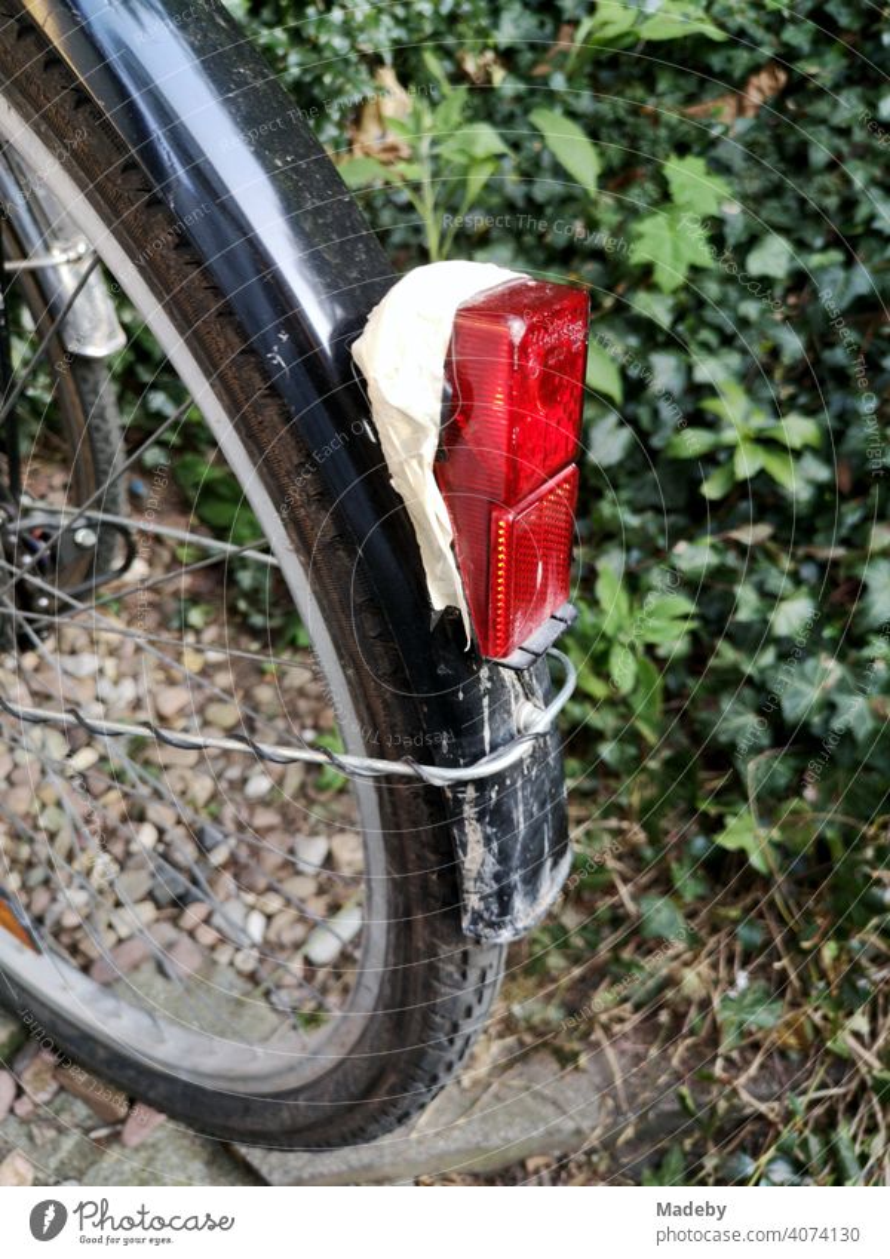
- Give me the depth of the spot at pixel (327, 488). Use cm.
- Roughly 49.9 centimetres
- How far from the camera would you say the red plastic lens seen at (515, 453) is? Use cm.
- Roughly 47.3 centimetres
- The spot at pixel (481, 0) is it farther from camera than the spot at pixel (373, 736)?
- Yes
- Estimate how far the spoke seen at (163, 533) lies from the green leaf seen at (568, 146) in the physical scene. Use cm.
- Roughly 24.1 centimetres
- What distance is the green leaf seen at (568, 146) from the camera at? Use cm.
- Roughly 73.6 centimetres
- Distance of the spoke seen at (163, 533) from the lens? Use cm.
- Roughly 66.3 centimetres
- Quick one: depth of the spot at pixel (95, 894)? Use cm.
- Roughly 72.0 centimetres
